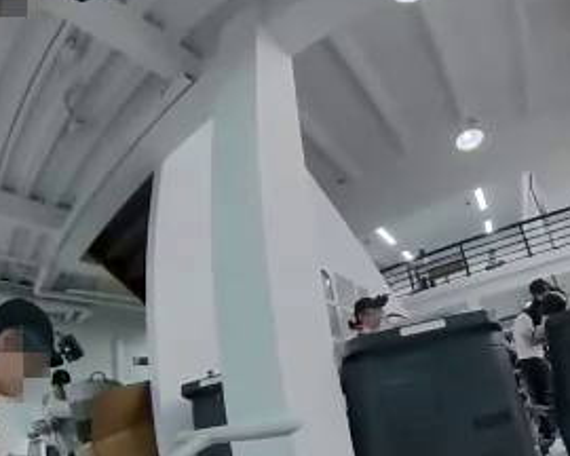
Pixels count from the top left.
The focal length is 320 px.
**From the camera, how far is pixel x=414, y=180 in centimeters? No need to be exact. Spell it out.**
six hundred thirty-seven centimetres

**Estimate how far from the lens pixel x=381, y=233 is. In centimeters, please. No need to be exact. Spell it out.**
seven hundred six centimetres

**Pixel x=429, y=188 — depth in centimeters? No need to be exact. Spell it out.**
six hundred twenty-three centimetres

